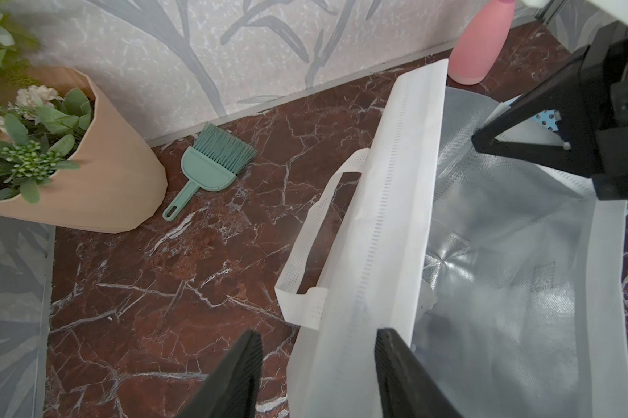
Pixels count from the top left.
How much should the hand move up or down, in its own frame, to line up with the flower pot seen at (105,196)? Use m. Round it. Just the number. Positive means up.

-0.06

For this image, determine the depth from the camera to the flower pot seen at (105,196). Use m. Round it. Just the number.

0.34

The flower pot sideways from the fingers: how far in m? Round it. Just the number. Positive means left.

0.30

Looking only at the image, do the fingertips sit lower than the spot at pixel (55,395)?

no

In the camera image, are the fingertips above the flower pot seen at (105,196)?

no

